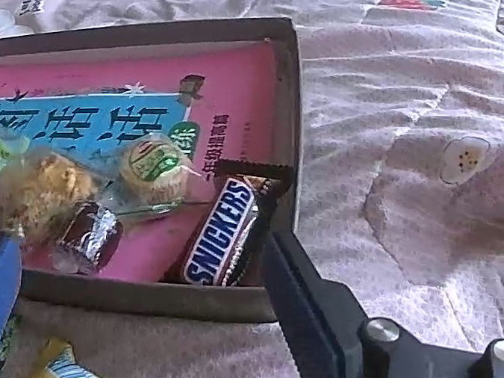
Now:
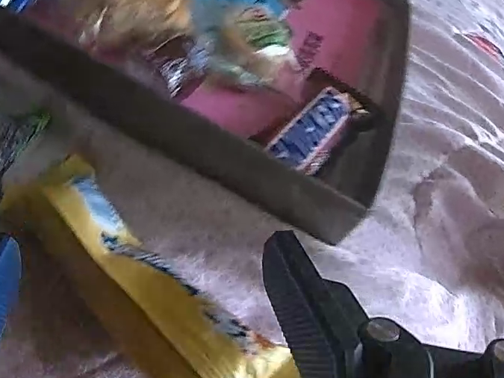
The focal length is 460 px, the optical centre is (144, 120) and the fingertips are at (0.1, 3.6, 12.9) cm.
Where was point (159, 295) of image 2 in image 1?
out of view
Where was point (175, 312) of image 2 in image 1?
out of view
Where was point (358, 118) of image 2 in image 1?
[267, 190]
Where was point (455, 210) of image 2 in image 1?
[414, 202]
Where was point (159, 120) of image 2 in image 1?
[93, 292]
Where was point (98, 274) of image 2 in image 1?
out of view
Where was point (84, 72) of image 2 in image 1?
[25, 279]
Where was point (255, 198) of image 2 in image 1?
[192, 316]
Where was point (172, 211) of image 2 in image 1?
[133, 354]
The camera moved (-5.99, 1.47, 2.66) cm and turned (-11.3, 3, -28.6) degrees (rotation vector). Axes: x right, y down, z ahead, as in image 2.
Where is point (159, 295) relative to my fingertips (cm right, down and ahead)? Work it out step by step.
In image 1: out of view, so can't triangulate
Depth ~ 11.4 cm
Right of the camera ~ 0.4 cm
Down from the camera ~ 4.6 cm
Offset = (right, down, depth) - fingertips = (0.4, 4.6, 11.4) - (0.1, 3.6, 12.9) = (0.3, 1.0, -1.5) cm
Between the fingers? yes
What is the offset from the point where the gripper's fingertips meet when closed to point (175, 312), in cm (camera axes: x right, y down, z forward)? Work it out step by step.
In image 1: out of view, so can't triangulate
Depth ~ 11.0 cm
Right of the camera ~ 0.8 cm
Down from the camera ~ 4.9 cm
Offset = (right, down, depth) - fingertips = (0.8, 4.9, 11.0) - (0.1, 3.6, 12.9) = (0.7, 1.3, -1.9) cm
Between the fingers? yes
